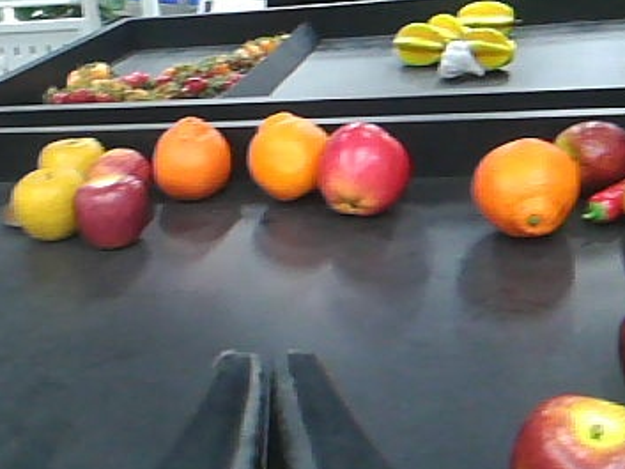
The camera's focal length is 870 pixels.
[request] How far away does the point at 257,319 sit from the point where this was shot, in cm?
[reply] approx. 72.2 cm
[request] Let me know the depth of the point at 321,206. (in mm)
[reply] approx. 953 mm
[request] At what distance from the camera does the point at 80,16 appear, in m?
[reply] approx. 1.806 m
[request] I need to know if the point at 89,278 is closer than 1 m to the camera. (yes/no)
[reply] yes
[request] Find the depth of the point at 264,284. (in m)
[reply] approx. 0.784 m
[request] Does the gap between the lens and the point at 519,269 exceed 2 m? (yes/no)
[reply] no
